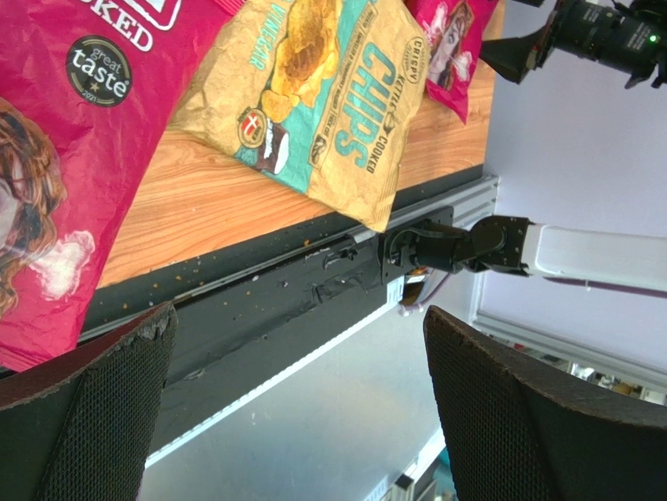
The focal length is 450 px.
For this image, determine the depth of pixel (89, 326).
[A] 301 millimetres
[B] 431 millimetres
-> A
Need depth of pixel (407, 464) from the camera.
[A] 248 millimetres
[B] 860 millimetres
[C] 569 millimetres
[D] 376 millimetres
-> B
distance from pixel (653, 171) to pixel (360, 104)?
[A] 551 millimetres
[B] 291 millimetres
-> A
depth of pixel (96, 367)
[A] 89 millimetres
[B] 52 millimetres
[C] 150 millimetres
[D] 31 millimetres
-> A
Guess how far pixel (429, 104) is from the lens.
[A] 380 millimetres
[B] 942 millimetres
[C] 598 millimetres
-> C
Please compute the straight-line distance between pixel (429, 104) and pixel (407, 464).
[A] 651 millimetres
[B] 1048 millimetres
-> A
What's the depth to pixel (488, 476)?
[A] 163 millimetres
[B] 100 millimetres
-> B
